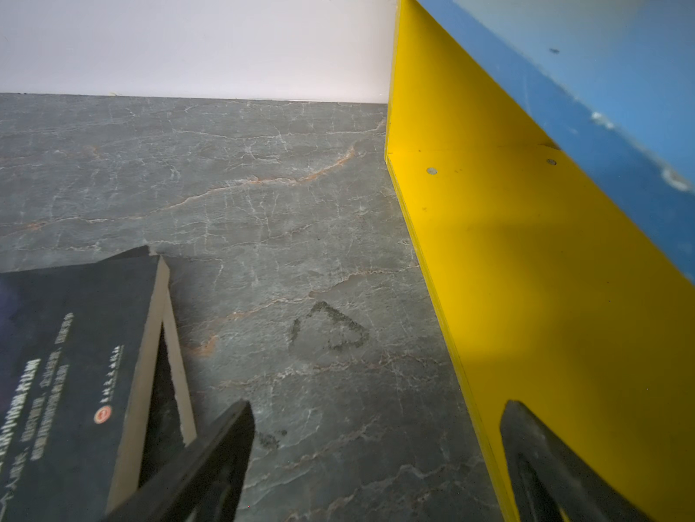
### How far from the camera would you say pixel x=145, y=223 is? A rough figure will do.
~25 centimeters

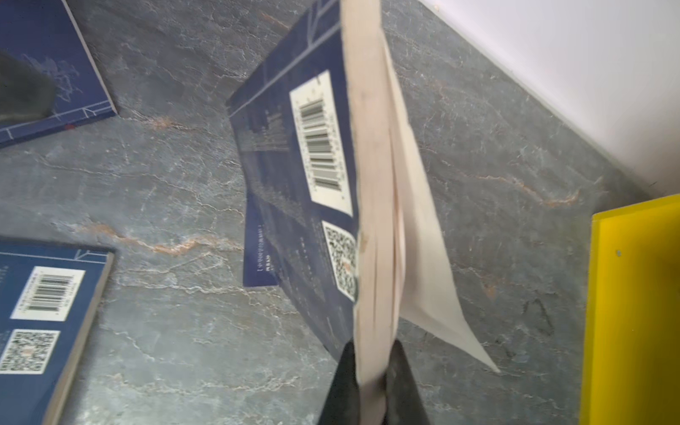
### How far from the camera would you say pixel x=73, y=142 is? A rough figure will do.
~27 centimeters

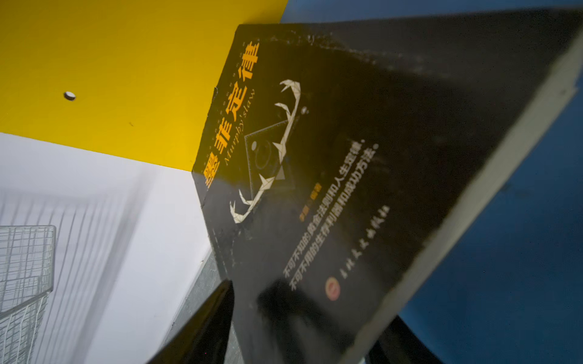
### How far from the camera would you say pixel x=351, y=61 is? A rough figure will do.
~8 centimeters

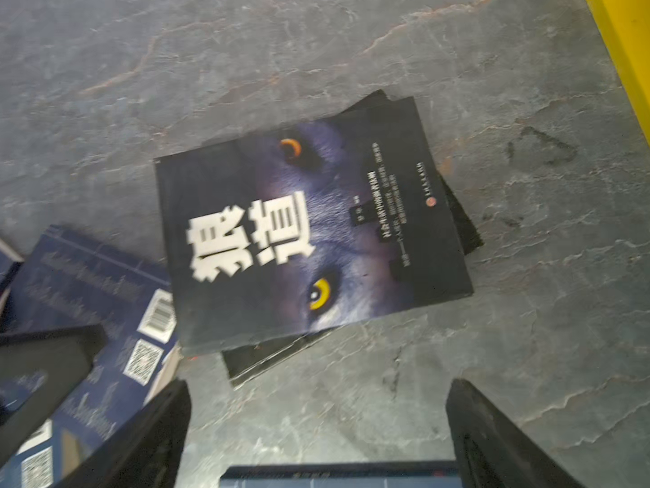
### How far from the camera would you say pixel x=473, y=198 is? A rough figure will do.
~24 centimeters

